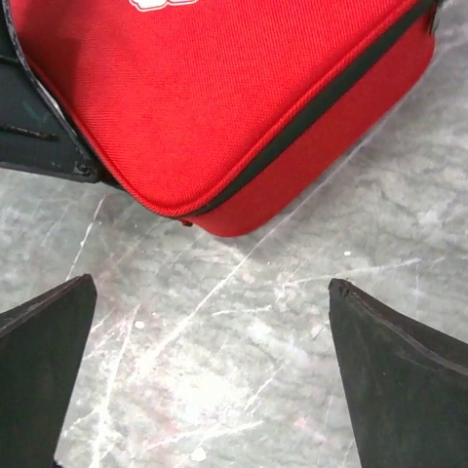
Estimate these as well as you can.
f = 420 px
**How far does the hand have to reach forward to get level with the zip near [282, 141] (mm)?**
102 millimeters

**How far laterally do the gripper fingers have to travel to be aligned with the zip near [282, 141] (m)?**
right by 0.036 meters

